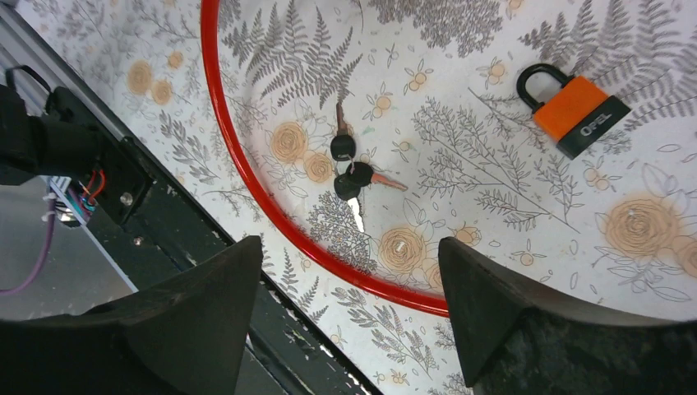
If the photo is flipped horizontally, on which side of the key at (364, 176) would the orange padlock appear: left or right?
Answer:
left
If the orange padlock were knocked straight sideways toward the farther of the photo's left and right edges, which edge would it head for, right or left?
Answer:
left
